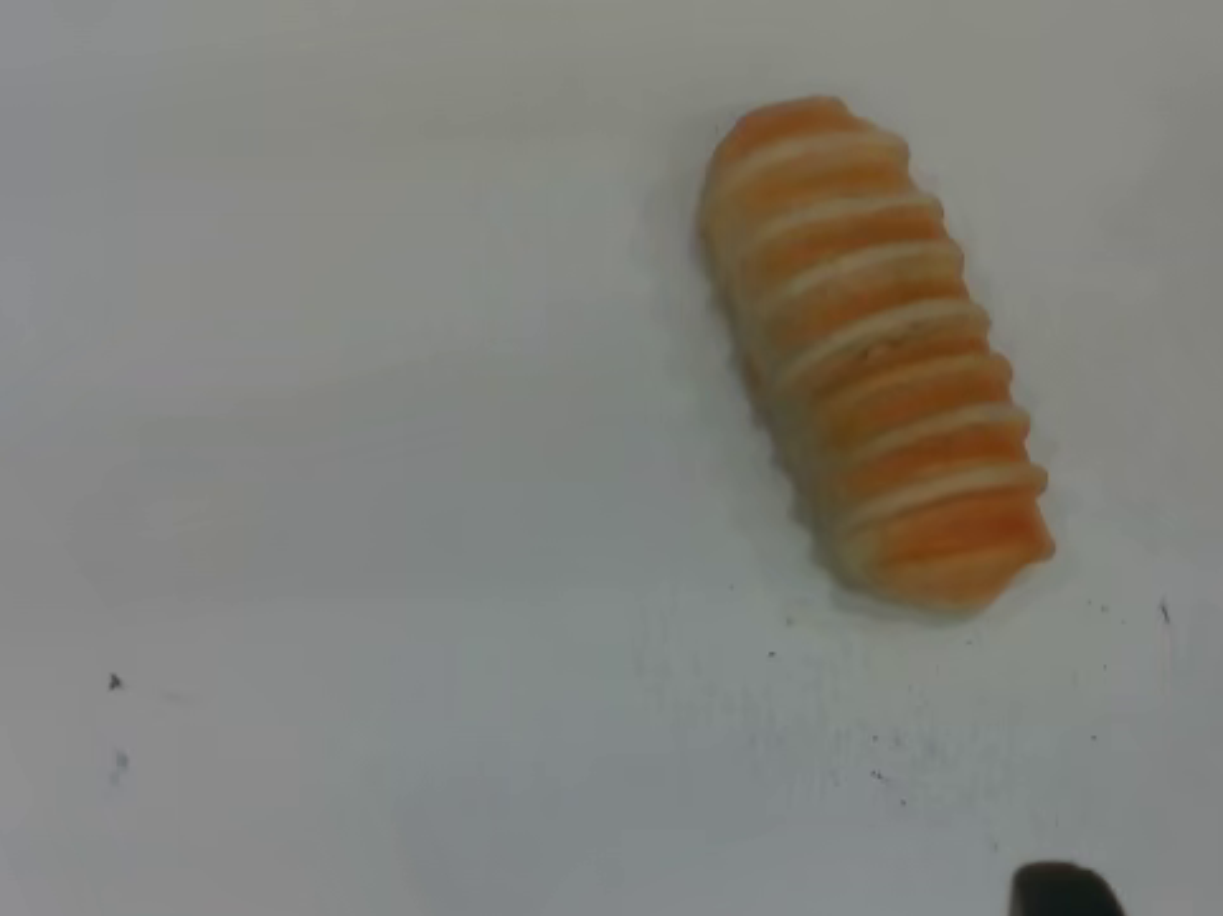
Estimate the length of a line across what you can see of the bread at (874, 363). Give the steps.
Real size ≈ 14.7 cm
Edges: (765, 106), (979, 608)
Size in pixels = √((979 - 765)² + (608 - 106)²) = 546 px
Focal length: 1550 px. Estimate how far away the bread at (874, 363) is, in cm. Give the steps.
Depth = focal length · real size / size in pixels = 1550 · 14.7 / 546 = 41.7 cm
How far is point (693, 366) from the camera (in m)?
0.430
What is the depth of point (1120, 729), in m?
0.413
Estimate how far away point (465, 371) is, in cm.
42.2
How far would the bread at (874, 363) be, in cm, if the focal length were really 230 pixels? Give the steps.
Depth = focal length · real size / size in pixels = 230 · 14.7 / 546 = 6.2 cm
